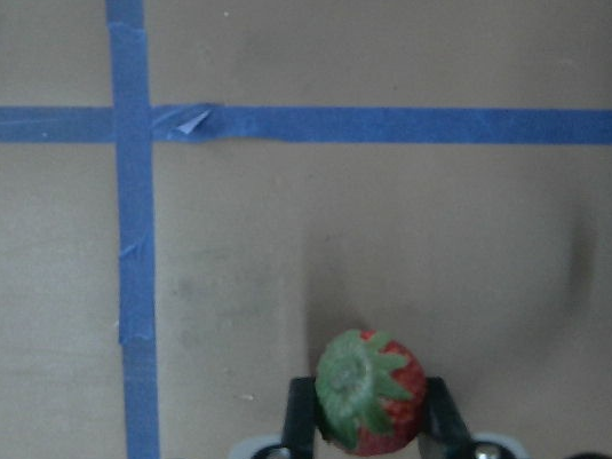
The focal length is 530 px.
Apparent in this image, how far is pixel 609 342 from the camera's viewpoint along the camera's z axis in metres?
0.16

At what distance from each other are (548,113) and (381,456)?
11.3 cm

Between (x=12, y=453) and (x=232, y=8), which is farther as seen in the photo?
(x=12, y=453)

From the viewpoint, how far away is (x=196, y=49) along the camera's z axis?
0.477 ft

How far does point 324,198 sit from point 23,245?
87 millimetres

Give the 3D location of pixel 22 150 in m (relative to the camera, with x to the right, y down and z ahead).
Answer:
(-0.079, -0.022, 0.150)

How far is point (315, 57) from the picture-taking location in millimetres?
145

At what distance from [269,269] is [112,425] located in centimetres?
6.7

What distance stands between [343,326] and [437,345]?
0.03 m

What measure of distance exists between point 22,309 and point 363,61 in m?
0.12

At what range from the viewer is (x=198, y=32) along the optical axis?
0.14m

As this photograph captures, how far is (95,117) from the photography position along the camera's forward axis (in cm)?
14.8

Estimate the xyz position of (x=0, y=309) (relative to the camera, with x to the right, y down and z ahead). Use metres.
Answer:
(-0.088, 0.023, 0.157)

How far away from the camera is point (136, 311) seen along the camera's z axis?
0.16 meters

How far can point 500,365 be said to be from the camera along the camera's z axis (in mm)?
159

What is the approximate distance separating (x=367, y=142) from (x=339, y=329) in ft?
0.18

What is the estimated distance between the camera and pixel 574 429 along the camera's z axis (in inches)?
6.37

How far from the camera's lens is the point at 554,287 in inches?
6.09

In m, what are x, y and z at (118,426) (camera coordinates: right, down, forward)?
(-0.056, 0.059, 0.163)
